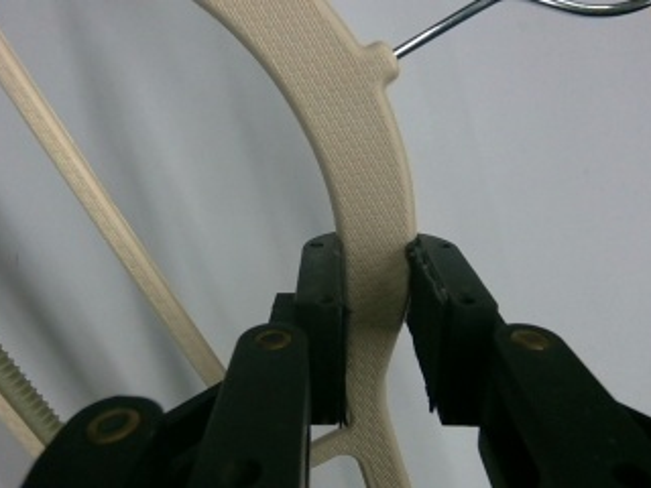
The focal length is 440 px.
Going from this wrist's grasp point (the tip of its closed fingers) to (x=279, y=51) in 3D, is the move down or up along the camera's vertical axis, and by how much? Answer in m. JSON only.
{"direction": "up", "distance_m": 0.039}

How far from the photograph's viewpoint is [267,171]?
190 mm

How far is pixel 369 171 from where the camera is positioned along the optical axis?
8.0 cm

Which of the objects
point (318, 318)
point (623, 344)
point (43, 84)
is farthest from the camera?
point (623, 344)

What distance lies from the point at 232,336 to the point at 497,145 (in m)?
0.17

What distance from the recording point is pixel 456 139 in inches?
9.15

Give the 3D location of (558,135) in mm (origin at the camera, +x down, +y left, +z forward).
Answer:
(-66, -142, 264)

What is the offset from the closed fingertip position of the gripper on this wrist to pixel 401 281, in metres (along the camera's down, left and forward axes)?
(0.001, -0.003, -0.026)

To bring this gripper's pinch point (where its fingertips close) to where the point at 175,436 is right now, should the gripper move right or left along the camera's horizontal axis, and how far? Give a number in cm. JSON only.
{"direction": "left", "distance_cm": 3.3}

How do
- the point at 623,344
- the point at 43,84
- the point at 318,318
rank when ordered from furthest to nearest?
1. the point at 623,344
2. the point at 43,84
3. the point at 318,318

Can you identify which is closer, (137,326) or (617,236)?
(137,326)

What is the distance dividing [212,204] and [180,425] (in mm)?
129

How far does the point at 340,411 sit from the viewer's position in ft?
0.25

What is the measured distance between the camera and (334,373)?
7.2cm

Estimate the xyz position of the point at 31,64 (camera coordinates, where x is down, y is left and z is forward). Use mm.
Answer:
(-64, 104, 159)

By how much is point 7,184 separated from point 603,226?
31.0 cm

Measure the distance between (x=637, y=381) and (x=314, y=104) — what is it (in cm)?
30.8

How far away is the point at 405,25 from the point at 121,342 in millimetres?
198

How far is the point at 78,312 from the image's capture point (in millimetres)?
159

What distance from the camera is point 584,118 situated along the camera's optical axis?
0.28 m

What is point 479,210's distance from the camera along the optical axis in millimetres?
235

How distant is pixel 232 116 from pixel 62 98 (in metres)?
0.06

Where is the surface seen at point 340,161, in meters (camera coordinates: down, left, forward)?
(-0.015, -0.003, 0.080)

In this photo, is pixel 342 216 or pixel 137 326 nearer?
pixel 342 216

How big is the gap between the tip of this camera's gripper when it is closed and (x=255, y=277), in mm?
84

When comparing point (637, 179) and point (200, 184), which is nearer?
point (200, 184)

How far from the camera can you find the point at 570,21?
0.906 feet
